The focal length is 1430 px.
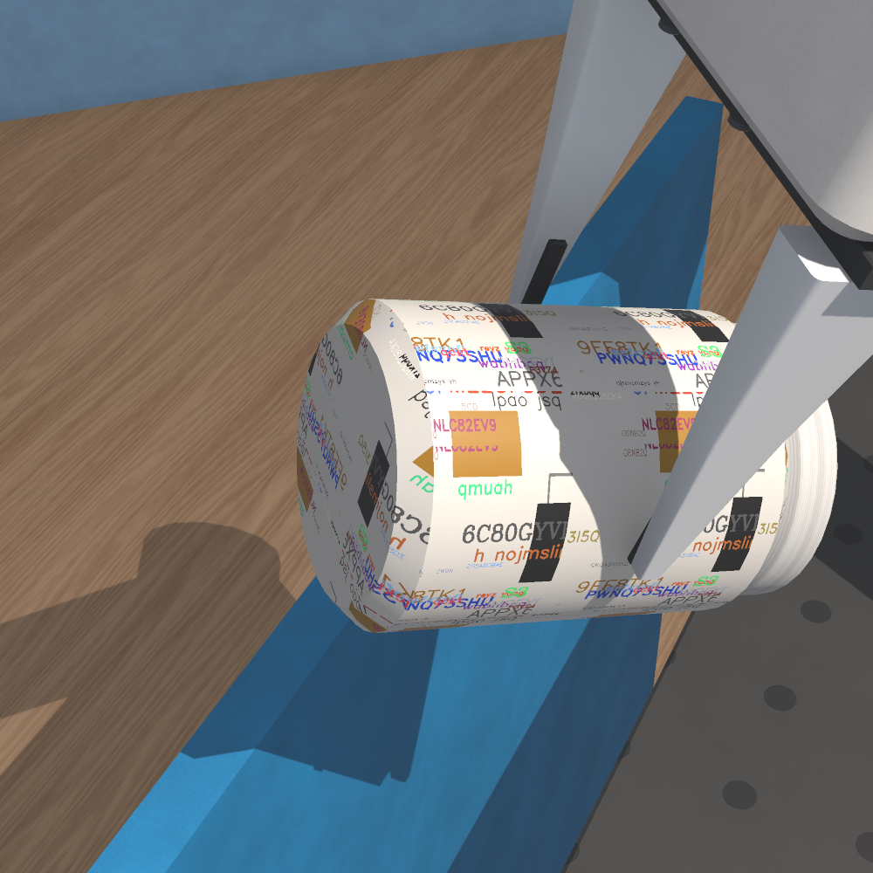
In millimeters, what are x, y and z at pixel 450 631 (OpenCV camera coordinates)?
(6, 78, 575)

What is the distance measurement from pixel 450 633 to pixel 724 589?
23.3 cm

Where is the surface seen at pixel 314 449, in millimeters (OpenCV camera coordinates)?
(-30, 3, 357)

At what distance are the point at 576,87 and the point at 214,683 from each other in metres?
1.340

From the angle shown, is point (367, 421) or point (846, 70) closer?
point (846, 70)

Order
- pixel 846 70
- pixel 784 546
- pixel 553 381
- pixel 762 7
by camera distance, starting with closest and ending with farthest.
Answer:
pixel 846 70, pixel 762 7, pixel 553 381, pixel 784 546

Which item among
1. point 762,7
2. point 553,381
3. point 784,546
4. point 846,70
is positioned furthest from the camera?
point 784,546

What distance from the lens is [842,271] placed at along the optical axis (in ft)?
0.837

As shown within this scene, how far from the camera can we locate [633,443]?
327 mm

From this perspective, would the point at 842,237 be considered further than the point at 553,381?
No

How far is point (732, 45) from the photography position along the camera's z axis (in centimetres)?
26.8

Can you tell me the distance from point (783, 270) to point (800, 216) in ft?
6.850

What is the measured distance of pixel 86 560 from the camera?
1739mm

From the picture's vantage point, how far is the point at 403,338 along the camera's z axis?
0.318m

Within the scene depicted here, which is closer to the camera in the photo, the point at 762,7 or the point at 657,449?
the point at 762,7

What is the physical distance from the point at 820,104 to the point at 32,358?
1.904 metres

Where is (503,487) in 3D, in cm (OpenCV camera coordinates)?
(1.5, 1.1, 31.3)

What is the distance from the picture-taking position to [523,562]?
1.056 feet

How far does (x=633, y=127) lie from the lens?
1.132 feet

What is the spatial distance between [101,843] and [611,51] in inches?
50.46

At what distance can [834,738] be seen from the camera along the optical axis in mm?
577

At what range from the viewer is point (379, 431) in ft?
1.043

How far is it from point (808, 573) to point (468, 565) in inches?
14.45
